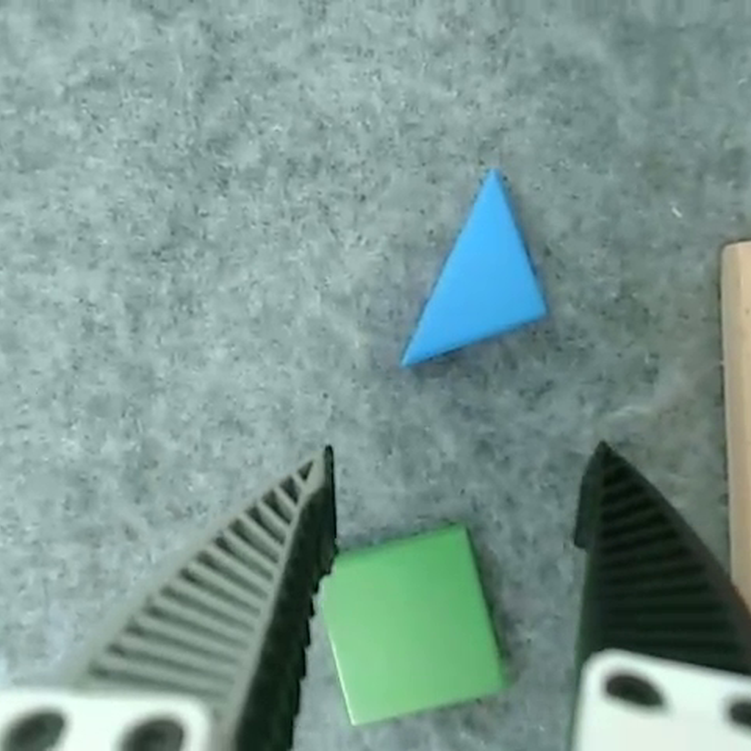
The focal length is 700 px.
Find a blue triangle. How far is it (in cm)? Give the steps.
Location: (482, 282)
Edge pixels: (443, 264), (545, 313)
Apparent size = sqrt((545 - 443)^2 + (313 - 264)^2) = 113 px
Physical size: about 2.4 cm
Distance from the camera = focal length * physical size / apparent size = 700 * 2.4 / 113 = 14.9 cm
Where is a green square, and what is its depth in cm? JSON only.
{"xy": [412, 625], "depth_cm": 15.3}
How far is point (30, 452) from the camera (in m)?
0.161
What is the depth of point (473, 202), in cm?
15.8
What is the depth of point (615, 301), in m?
0.161
